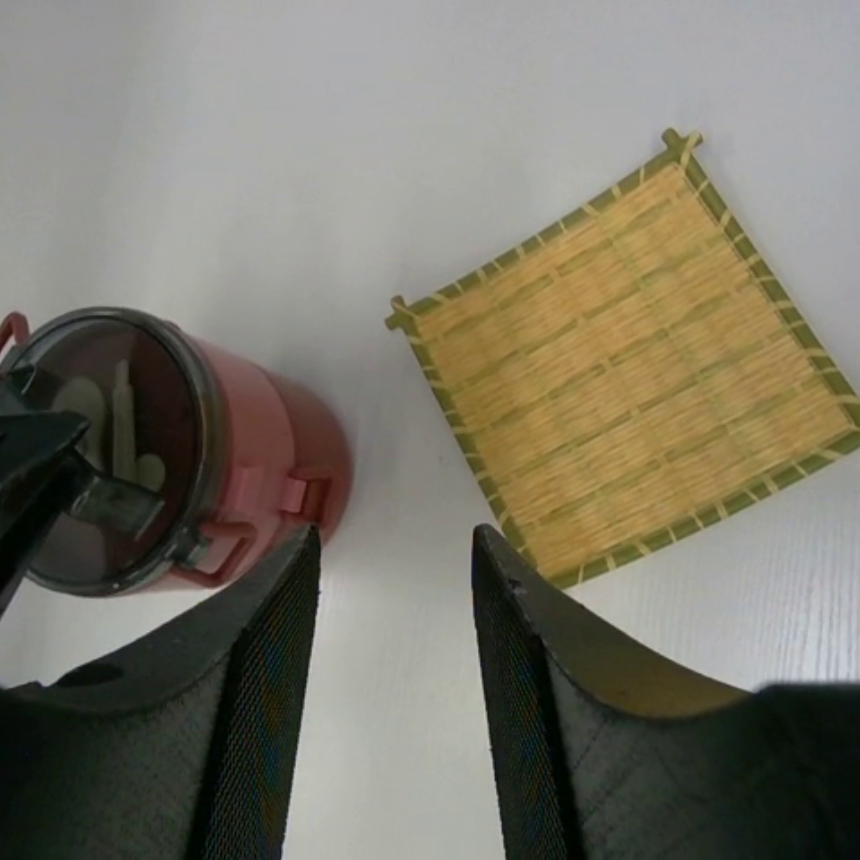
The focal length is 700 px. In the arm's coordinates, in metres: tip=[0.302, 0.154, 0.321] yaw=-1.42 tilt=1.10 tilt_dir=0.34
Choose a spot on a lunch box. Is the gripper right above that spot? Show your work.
Lunch box: pixel (267, 450)
Going straight down, the gripper lands at: (560, 559)
Gap right in the picture ≈ -0.132 m
Gap up in the picture ≈ 0.052 m
Picture right, in the arm's axes = (cos(yaw), sin(yaw)) = (cos(-1.42), sin(-1.42)) = (0.150, -0.989)
Picture up, in the arm's axes = (-sin(yaw), cos(yaw)) = (0.989, 0.150)
Move = gap right · picture right + gap up · picture up = -0.132 · (0.150, -0.989) + 0.052 · (0.989, 0.150) = (0.032, 0.138) m
New position = tip + move = (0.302, 0.154) + (0.032, 0.138) = (0.334, 0.292) m
Length of the move = √(0.032² + 0.138²) = 0.142 m
Lined up (within 0.02 m)? 0.142 ≥ 0.02, so no
